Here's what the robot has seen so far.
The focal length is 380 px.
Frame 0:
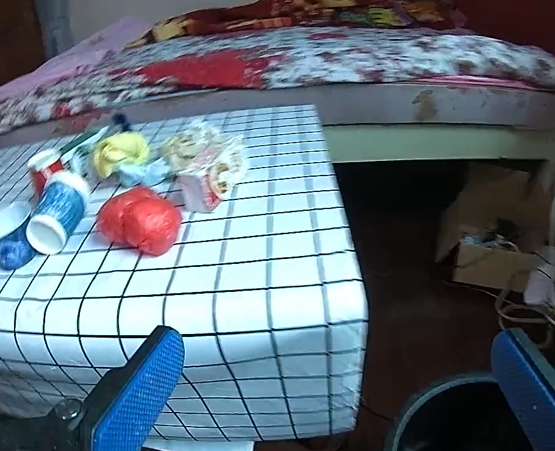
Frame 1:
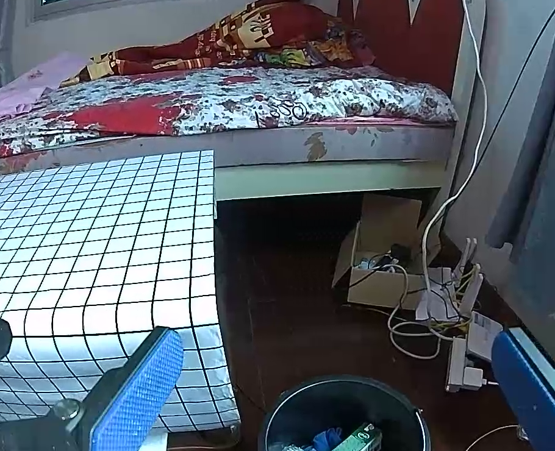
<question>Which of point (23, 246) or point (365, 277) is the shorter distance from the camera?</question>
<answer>point (23, 246)</answer>
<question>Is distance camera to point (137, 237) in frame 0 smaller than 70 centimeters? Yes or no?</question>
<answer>yes</answer>
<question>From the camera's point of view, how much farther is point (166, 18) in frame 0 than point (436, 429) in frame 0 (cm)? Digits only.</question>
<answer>144.4</answer>
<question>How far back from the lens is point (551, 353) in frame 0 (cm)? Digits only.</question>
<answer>63.0</answer>
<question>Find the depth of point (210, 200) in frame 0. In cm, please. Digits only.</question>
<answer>42.0</answer>
